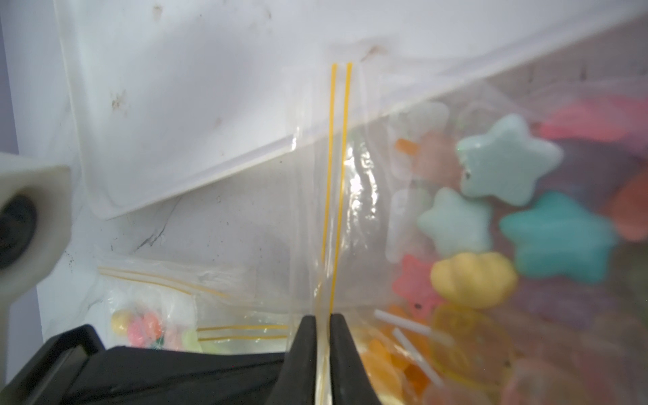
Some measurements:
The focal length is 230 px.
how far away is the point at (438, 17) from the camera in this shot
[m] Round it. 0.08 m
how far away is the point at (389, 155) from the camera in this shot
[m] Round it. 0.10 m
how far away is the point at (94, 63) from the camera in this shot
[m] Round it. 0.21 m
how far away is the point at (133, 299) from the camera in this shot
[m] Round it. 0.20 m
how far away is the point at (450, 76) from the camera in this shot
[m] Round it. 0.08 m
